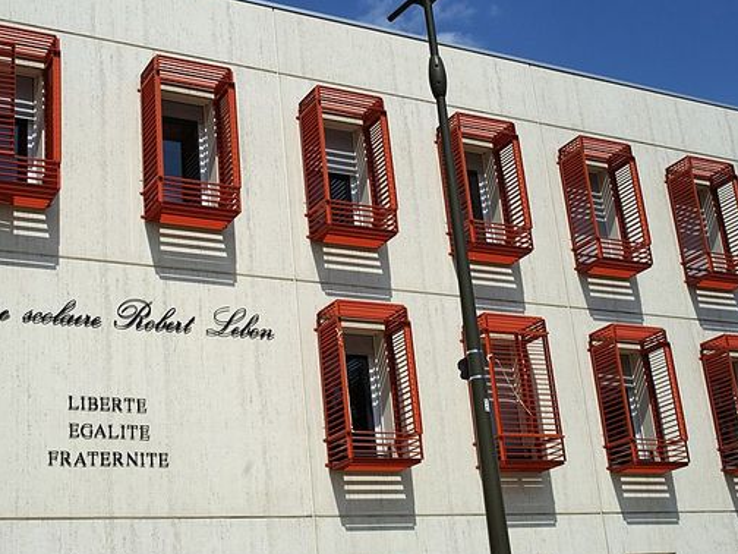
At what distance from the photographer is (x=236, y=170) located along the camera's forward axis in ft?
68.2

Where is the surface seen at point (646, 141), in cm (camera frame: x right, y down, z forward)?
(646, -315, 2757)

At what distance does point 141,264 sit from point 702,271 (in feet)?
42.1

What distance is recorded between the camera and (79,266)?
761 inches

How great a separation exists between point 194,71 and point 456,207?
8527mm

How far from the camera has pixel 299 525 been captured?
1970cm

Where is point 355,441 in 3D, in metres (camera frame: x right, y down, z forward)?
(-0.25, 2.94, 21.07)

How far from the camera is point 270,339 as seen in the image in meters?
20.7

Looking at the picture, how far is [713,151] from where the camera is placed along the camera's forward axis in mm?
28720

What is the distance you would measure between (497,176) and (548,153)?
1828 millimetres

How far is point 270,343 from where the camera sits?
20679 millimetres

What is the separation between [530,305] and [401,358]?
3.67 m

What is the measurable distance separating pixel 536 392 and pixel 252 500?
6420 mm

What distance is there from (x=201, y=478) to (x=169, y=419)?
1080mm

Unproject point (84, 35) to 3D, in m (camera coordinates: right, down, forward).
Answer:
(-5.02, -4.25, 20.86)

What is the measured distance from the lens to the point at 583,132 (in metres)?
26.6

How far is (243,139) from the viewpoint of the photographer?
21.9 m

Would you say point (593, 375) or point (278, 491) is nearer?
point (278, 491)

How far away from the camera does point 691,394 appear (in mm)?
25195

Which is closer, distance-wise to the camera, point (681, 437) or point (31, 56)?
point (31, 56)
